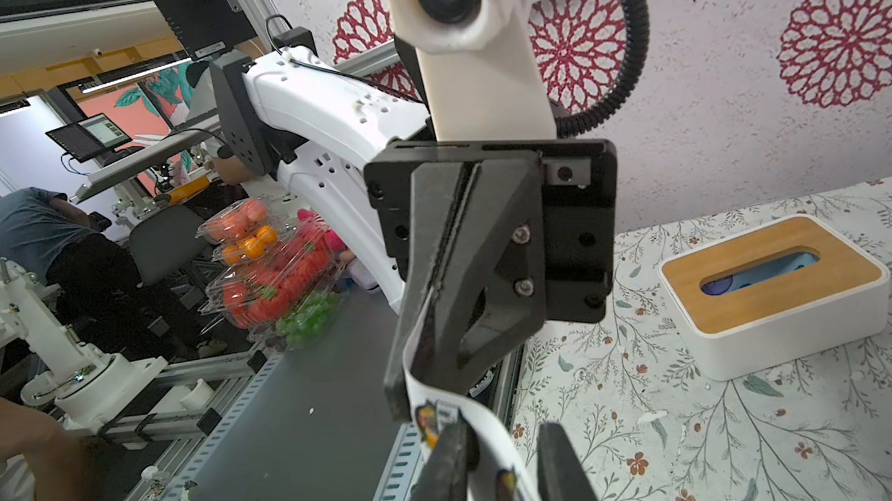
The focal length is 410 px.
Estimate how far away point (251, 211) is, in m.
0.739
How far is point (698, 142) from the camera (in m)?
0.649
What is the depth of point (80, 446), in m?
0.780
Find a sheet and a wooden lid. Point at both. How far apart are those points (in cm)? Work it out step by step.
Sheet: at (515, 497), depth ~ 7.8 cm
Wooden lid: at (772, 287), depth ~ 40.6 cm
Gap in the image plane ~ 26.6 cm
Depth gap = 40.6 - 7.8 = 32.8 cm
Total distance = sqrt(gap in the image plane**2 + depth gap**2) = sqrt(26.6**2 + 32.8**2) = 42.2 cm
